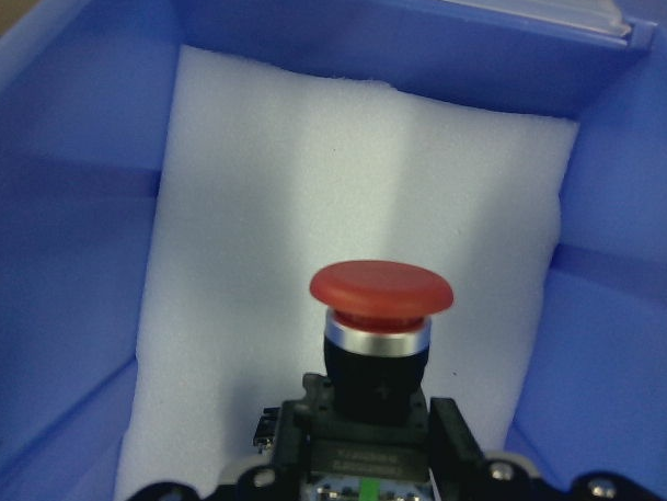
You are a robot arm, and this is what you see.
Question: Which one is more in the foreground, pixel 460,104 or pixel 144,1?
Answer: pixel 144,1

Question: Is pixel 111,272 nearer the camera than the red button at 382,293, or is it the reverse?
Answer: the red button at 382,293

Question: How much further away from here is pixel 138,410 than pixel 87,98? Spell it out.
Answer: nine centimetres

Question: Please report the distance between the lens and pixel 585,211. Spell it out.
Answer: twenty-two centimetres

